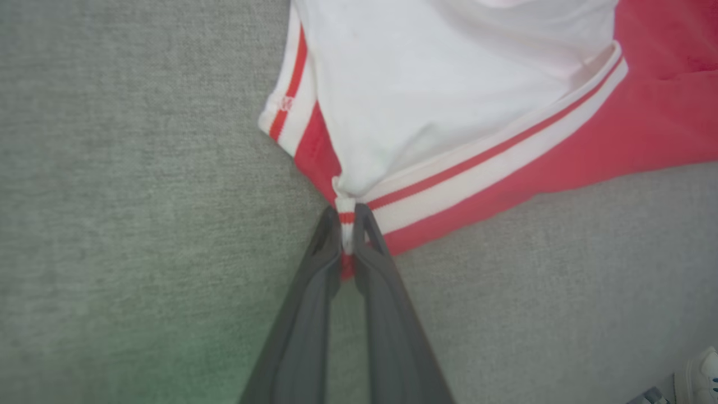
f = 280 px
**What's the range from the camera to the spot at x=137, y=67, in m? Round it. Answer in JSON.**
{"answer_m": 0.09}

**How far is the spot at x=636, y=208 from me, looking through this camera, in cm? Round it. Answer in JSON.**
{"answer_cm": 14}

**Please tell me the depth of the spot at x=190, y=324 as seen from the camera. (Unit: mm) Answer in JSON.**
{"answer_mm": 87}

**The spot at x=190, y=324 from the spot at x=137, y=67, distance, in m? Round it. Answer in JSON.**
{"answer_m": 0.09}

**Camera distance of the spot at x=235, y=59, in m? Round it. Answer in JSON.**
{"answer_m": 0.10}

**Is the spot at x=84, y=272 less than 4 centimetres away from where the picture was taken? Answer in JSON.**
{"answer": false}

